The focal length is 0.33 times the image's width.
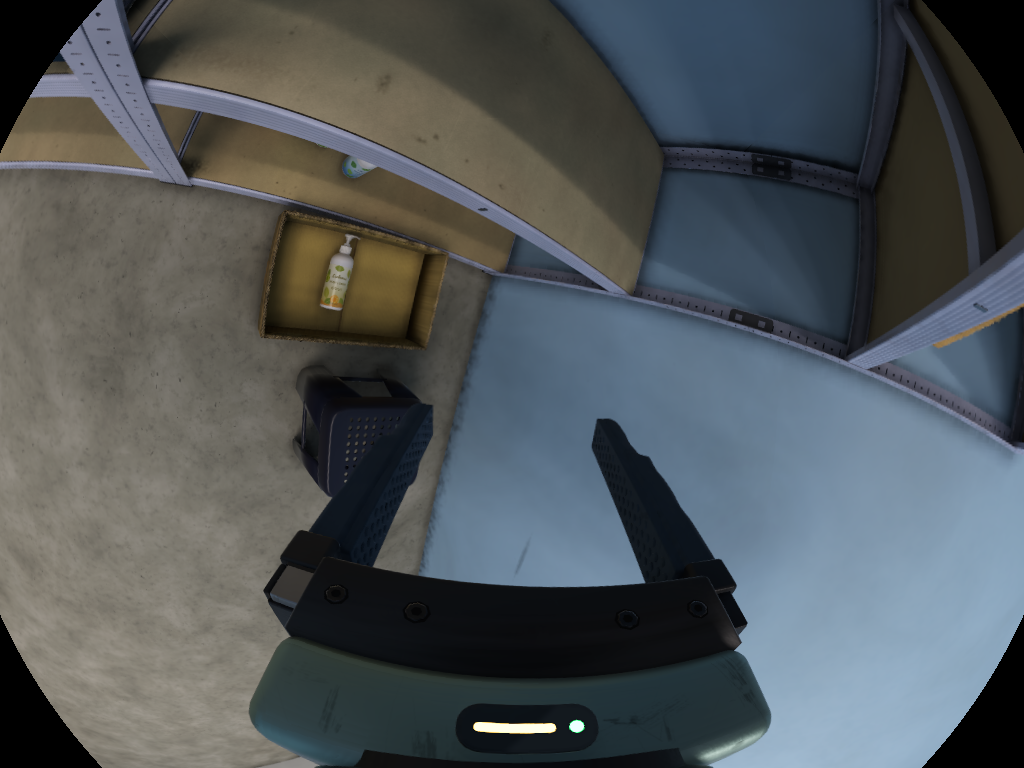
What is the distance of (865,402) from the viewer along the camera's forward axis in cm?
37.9

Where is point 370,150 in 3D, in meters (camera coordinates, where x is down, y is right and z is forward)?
(-0.228, -0.138, 0.255)

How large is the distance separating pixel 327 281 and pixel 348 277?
49 millimetres

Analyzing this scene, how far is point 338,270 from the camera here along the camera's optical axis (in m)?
0.634

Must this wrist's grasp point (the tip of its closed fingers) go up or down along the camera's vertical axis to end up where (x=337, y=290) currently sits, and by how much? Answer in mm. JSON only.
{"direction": "up", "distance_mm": 224}

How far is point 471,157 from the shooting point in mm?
326

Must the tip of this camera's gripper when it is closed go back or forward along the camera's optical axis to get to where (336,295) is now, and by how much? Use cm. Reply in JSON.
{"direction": "forward", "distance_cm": 48.3}

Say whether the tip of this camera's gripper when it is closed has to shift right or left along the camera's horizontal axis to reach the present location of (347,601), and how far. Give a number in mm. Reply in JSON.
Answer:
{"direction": "left", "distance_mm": 30}

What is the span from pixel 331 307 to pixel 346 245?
0.141 metres

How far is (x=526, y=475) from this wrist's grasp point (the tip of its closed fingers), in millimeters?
763

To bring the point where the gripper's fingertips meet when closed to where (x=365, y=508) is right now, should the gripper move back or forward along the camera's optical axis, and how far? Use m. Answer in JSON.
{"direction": "back", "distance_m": 0.082}

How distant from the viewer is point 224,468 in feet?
1.945

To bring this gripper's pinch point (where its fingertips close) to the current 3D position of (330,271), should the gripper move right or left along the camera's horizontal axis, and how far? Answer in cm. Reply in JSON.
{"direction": "left", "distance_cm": 39.4}

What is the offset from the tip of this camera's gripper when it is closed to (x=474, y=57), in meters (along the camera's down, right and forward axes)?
(-0.406, -0.045, 0.098)

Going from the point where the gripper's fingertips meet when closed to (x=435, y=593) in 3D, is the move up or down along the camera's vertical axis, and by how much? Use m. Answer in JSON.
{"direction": "down", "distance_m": 0.016}

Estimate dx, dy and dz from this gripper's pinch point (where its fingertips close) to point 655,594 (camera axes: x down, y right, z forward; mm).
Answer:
(20, 27, -114)

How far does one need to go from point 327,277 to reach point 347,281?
0.155ft

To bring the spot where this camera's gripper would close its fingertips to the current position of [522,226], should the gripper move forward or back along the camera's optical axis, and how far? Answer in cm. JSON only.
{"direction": "forward", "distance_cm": 25.8}

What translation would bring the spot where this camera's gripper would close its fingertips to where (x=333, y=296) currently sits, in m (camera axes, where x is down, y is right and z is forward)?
(-0.211, -0.387, 0.479)

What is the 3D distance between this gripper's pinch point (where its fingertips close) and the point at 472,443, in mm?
897
